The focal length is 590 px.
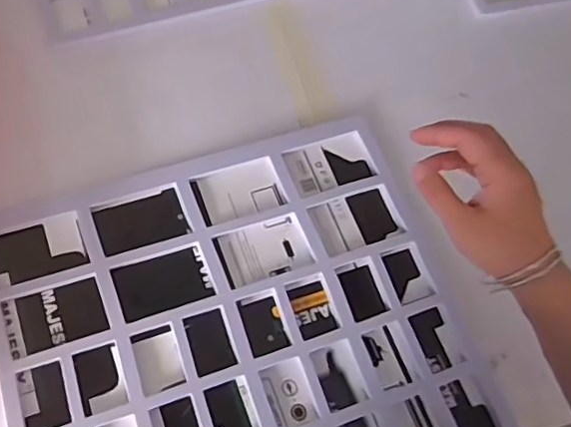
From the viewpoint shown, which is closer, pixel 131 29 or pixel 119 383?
pixel 119 383

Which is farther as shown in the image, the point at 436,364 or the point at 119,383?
the point at 436,364

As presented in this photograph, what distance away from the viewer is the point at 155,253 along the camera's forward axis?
0.560m

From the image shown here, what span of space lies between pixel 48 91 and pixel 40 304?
238 millimetres

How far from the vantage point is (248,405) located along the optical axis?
0.536 metres

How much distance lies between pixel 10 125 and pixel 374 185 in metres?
0.392

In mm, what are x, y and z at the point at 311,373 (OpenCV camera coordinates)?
(19, 143, 551)

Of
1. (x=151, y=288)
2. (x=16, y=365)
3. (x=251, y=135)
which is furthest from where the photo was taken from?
(x=251, y=135)

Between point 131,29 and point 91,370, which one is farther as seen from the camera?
point 131,29

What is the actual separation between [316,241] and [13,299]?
298 mm

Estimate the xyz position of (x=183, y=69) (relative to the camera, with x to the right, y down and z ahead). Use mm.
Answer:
(-115, -160, 631)

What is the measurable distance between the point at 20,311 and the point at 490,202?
0.404 meters

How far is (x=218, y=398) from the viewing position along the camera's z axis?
1.754 ft

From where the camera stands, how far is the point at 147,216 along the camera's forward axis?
0.574 meters

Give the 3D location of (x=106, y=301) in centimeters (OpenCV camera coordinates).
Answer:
(-16.7, 8.2, 52.8)

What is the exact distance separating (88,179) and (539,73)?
20.88 inches

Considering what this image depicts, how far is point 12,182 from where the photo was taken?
22.30 inches

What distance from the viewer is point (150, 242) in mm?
563

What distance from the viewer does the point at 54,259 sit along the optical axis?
536 millimetres

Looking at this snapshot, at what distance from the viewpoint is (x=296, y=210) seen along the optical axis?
60.4 centimetres

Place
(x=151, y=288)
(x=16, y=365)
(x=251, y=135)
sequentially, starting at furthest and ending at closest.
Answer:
(x=251, y=135) > (x=151, y=288) > (x=16, y=365)

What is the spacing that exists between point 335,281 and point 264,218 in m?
0.092

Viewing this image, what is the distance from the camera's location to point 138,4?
0.645 meters
